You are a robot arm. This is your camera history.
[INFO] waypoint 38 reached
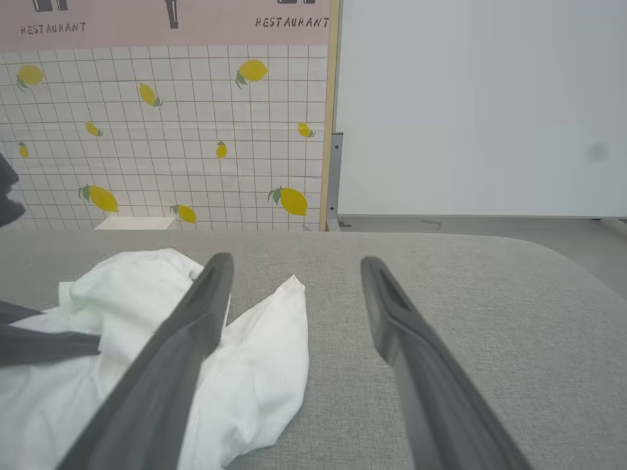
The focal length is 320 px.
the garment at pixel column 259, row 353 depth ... 24 centimetres
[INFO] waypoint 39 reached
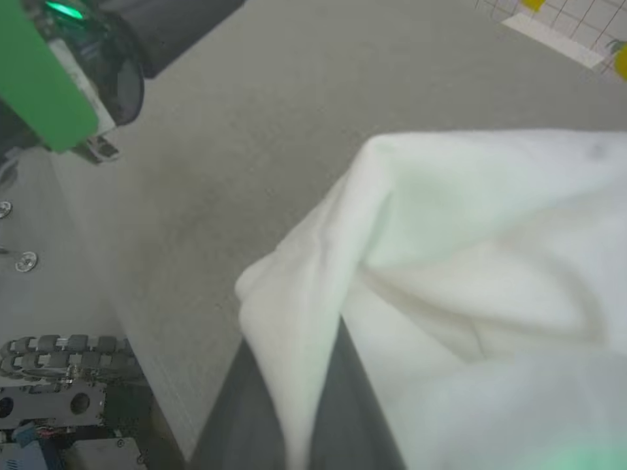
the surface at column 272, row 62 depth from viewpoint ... 30 centimetres
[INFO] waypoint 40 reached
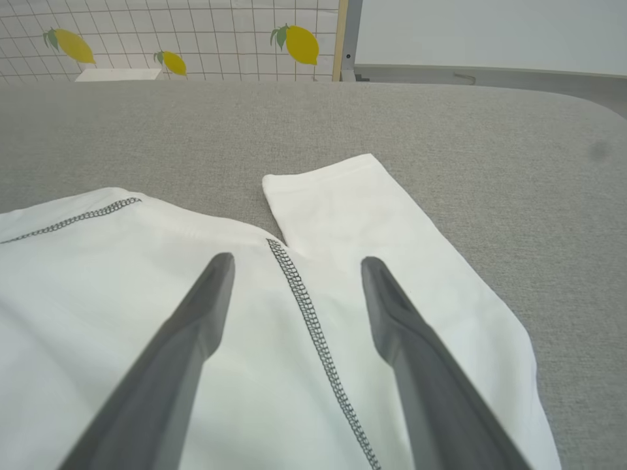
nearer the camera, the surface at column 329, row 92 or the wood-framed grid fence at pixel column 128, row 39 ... the surface at column 329, row 92
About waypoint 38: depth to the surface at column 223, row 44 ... 74 centimetres
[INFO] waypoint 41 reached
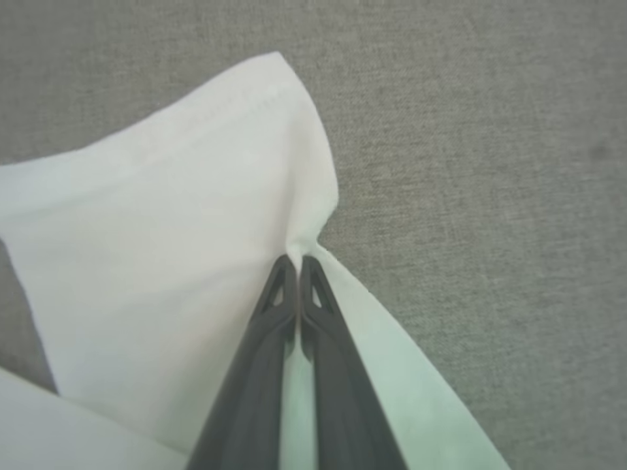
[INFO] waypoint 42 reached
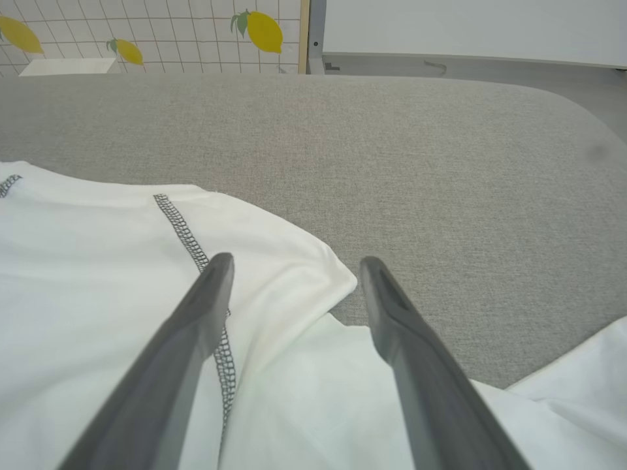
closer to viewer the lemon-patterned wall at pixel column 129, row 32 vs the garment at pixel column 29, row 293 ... the garment
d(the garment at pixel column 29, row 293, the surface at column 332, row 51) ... 97 centimetres
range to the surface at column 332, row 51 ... 92 centimetres
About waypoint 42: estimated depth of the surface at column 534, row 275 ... 21 centimetres
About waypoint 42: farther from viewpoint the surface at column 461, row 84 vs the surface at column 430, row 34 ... the surface at column 430, row 34
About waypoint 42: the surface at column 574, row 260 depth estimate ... 22 centimetres
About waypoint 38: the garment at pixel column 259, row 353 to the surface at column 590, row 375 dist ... 27 centimetres
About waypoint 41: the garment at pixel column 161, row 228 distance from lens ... 10 centimetres
